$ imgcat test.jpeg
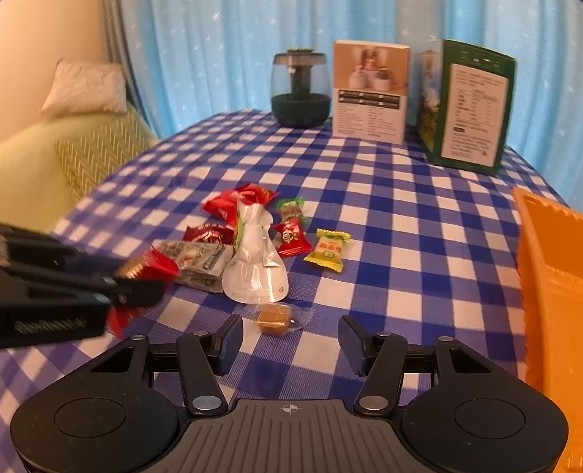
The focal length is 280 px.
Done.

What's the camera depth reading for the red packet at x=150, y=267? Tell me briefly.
Depth: 6 inches.
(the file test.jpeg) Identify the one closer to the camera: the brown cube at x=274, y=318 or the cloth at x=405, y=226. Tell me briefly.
The closer one is the brown cube.
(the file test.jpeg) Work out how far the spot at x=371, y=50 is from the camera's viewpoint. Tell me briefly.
Roughly 15 inches.
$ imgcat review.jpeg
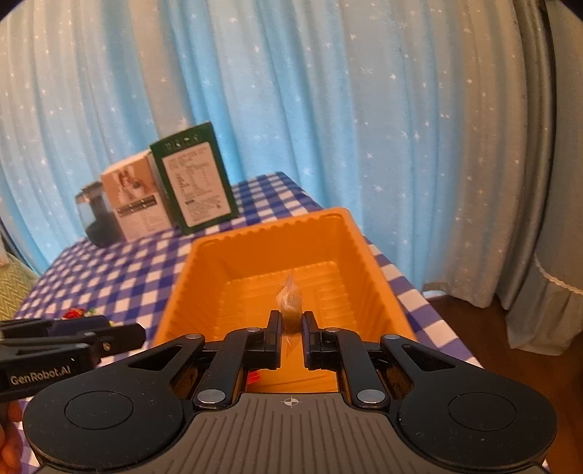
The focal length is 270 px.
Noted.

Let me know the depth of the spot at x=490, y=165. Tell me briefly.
30 inches from the camera.
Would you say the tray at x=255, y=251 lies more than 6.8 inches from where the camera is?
Yes.
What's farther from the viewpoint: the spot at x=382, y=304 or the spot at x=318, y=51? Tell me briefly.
Probably the spot at x=318, y=51.
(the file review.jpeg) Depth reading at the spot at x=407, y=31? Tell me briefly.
The spot at x=407, y=31 sits about 22 inches away.
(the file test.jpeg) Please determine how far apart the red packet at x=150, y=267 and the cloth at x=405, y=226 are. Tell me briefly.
9 inches
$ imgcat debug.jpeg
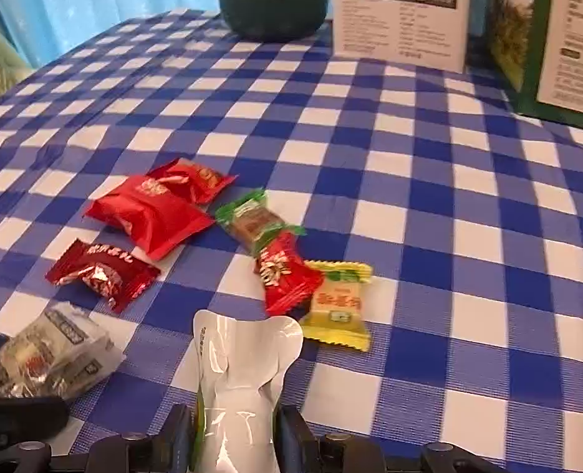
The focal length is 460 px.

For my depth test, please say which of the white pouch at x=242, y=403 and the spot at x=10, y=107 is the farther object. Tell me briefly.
It's the spot at x=10, y=107.
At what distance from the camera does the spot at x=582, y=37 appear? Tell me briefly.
Approximately 12 inches.
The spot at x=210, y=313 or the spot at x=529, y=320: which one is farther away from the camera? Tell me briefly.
Probably the spot at x=529, y=320.
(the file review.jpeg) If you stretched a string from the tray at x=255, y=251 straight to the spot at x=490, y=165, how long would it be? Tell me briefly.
I get 36 inches.
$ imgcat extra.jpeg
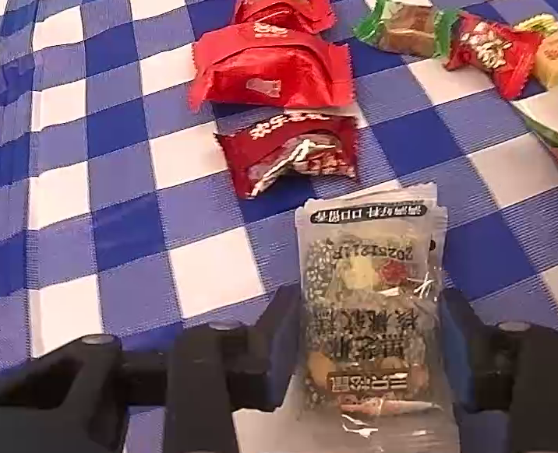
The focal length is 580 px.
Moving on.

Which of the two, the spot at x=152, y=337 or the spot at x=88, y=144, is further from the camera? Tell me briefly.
The spot at x=88, y=144 lies farther out.
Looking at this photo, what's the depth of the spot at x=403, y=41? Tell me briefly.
It's roughly 9 inches from the lens.
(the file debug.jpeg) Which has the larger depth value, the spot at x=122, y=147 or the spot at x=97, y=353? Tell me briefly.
The spot at x=122, y=147 is further away.
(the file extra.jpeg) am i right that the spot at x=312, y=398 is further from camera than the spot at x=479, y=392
Yes.
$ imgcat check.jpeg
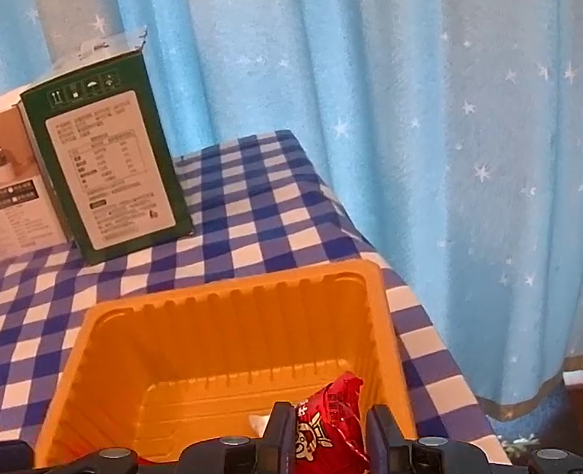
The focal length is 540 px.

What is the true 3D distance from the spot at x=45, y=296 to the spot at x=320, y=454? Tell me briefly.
About 19 inches apart.
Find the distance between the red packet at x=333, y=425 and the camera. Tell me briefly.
The red packet at x=333, y=425 sits about 5 inches away.
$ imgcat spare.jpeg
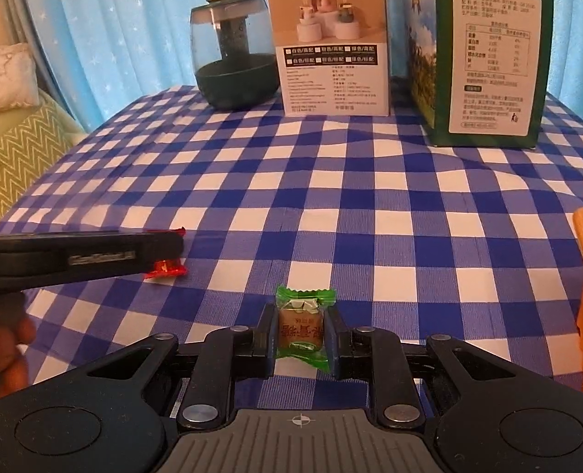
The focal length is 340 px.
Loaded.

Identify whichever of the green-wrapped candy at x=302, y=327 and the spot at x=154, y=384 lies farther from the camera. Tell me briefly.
The green-wrapped candy at x=302, y=327, I'd say.
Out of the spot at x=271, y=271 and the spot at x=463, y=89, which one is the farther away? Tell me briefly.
It would be the spot at x=463, y=89.
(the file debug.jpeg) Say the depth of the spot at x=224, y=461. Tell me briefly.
Its depth is about 4 inches.
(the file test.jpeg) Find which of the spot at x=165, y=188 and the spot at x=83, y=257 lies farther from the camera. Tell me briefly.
Probably the spot at x=165, y=188.
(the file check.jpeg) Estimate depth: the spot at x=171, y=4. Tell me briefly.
31 inches.
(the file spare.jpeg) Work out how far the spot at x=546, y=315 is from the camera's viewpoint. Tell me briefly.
About 7 inches.
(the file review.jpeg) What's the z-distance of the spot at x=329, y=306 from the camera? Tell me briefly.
Somewhere near 12 inches.
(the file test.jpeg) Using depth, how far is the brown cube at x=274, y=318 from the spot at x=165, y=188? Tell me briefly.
11 inches
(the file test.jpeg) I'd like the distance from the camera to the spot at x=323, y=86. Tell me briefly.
About 21 inches.
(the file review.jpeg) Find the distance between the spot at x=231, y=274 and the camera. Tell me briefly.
The depth is 15 inches.
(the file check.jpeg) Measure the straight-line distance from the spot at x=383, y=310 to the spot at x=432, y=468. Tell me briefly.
Somewhere around 9 inches.
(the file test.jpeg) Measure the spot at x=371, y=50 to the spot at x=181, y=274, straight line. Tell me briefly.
roughly 18 inches
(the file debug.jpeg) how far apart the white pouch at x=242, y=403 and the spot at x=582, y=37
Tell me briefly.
They're about 15 inches apart.
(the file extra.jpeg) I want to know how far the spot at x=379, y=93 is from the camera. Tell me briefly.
Depth: 9 inches.
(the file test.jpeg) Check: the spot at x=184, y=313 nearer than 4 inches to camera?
No.
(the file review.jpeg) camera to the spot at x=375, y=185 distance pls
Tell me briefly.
That's 33 inches.
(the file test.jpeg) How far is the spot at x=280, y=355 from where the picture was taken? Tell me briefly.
I'd estimate 7 inches.
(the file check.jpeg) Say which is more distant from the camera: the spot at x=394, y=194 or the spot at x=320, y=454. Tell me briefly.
The spot at x=394, y=194 is the farther one.
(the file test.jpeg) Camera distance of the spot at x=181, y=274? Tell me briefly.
Around 9 inches.
